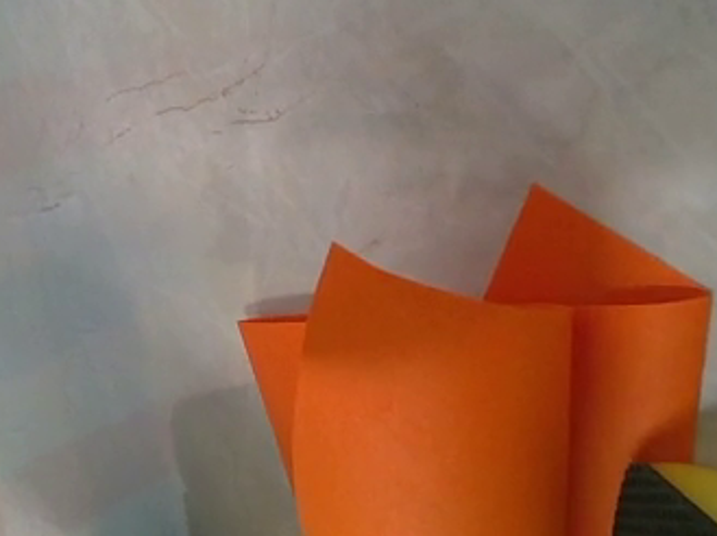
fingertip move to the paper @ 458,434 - Right by 16 millimetres, up by 11 millimetres, back by 0 millimetres.
